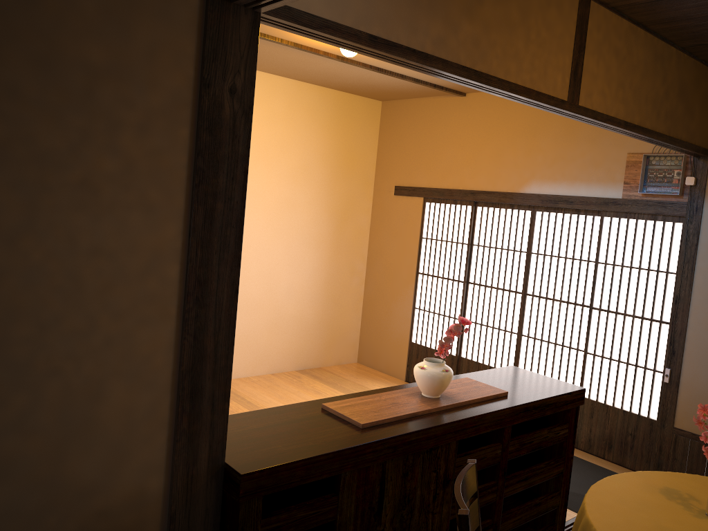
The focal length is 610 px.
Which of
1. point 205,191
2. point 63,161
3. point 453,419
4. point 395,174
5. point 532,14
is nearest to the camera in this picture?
point 63,161

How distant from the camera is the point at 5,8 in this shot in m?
1.50

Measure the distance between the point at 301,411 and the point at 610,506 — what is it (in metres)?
1.37

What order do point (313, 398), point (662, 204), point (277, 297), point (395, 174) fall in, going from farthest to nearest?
point (395, 174) → point (277, 297) → point (313, 398) → point (662, 204)

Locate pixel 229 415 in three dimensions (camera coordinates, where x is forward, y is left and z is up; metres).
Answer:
(2.47, 0.50, -0.68)

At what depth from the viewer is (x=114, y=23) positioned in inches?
65.7

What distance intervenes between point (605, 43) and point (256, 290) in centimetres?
405

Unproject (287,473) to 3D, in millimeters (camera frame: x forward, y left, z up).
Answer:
(2089, 227, -769)

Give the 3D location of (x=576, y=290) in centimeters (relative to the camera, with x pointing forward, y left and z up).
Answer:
(522, -190, -36)

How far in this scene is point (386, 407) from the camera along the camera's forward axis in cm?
270

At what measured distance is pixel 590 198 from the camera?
16.7ft

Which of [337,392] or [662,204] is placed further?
[337,392]

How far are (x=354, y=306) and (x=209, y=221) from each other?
209 inches

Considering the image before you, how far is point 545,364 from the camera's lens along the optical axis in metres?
5.43

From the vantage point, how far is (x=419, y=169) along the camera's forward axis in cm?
657

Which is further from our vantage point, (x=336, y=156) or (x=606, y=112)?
(x=336, y=156)

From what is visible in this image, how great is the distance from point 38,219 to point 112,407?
1.92 ft

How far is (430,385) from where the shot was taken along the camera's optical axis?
112 inches

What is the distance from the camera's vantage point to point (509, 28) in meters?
2.77

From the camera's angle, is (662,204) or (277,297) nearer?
(662,204)

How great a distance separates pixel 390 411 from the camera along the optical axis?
2.65m

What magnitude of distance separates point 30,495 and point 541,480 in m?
2.50

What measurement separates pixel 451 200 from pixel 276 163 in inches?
71.3
